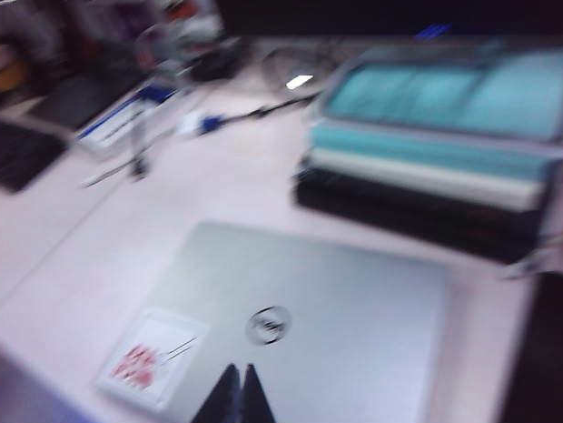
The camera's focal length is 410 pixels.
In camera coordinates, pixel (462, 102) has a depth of 0.457 meters.
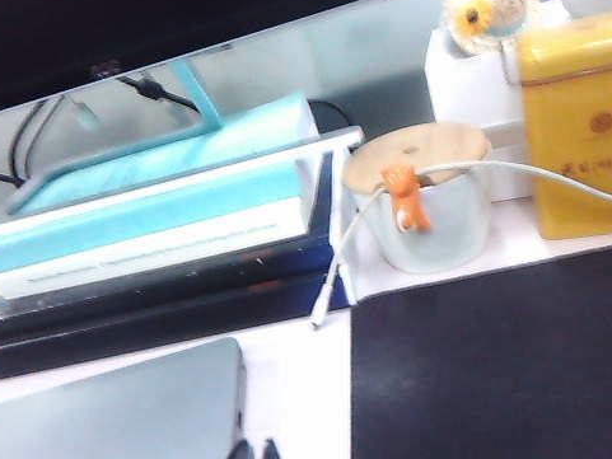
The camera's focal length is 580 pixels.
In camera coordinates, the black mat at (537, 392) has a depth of 0.291 meters.
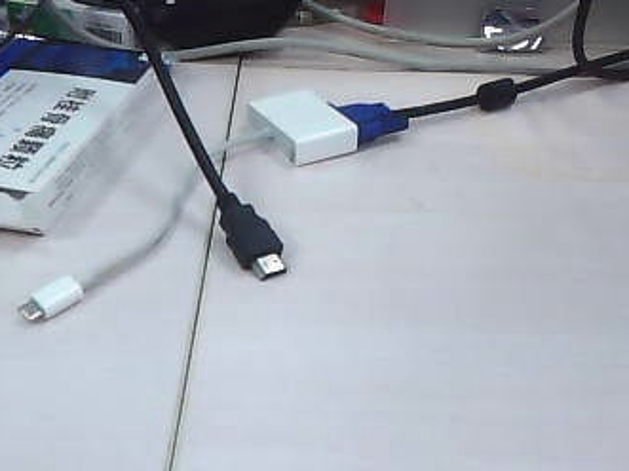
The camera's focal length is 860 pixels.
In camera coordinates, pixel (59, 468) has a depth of 0.270 meters.
